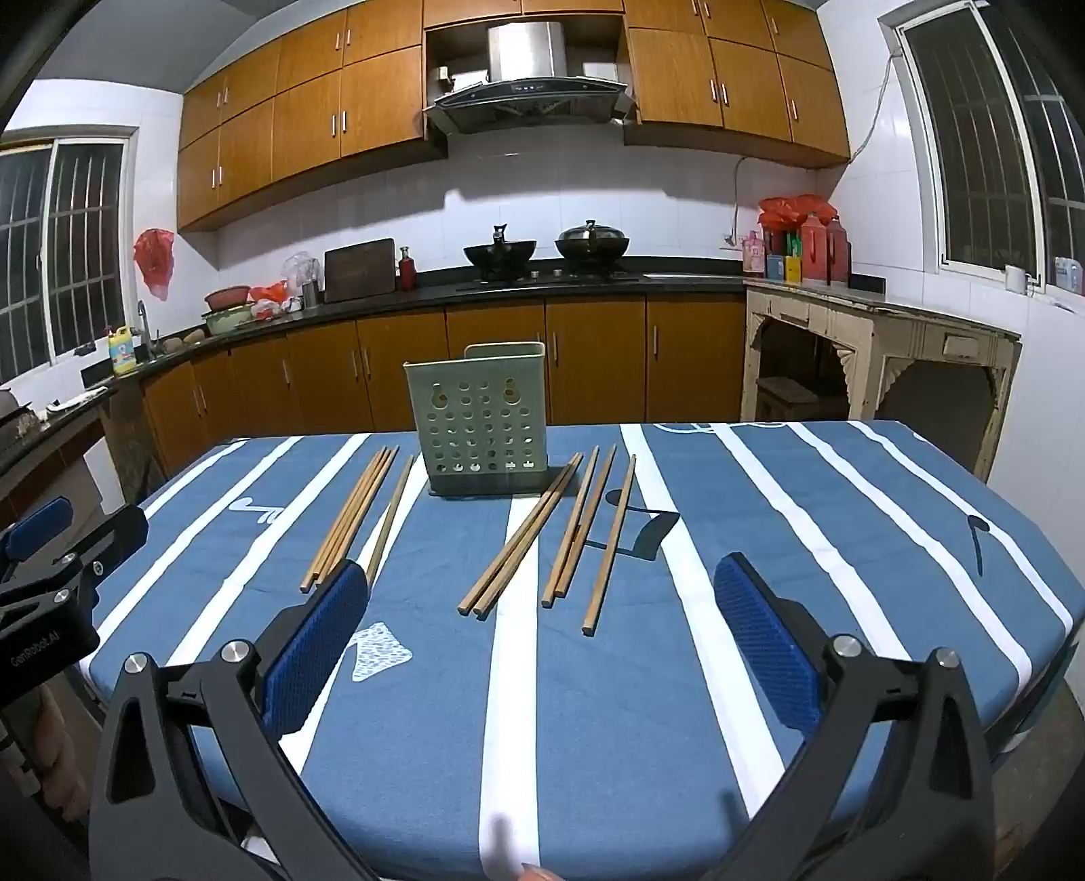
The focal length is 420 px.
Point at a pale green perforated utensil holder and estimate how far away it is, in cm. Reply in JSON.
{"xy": [486, 423], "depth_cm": 40.5}
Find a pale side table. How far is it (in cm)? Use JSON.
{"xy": [881, 352], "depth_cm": 71.4}
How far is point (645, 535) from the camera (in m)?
0.36
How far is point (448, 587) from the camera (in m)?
0.31
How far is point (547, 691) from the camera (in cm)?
21.8
